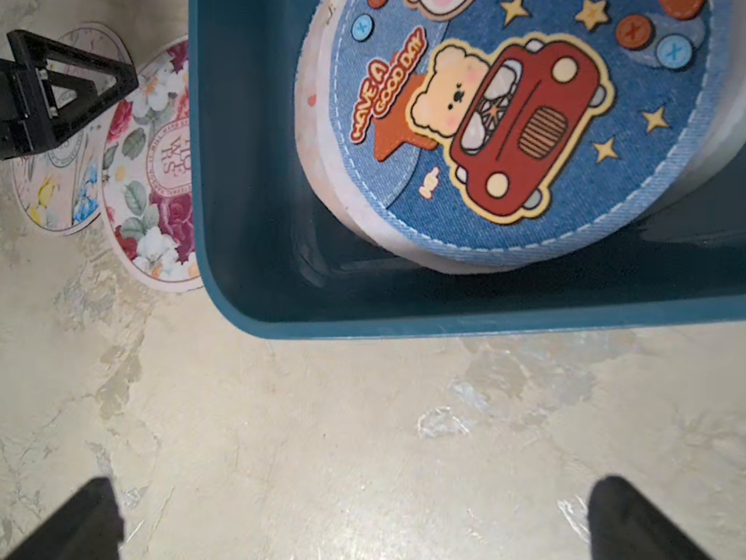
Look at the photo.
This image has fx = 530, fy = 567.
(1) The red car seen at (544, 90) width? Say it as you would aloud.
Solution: forty-nine millimetres
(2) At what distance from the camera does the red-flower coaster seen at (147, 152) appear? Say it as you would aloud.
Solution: four hundred sixteen millimetres
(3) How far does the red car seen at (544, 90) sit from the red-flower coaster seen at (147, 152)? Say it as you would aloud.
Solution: three hundred eight millimetres
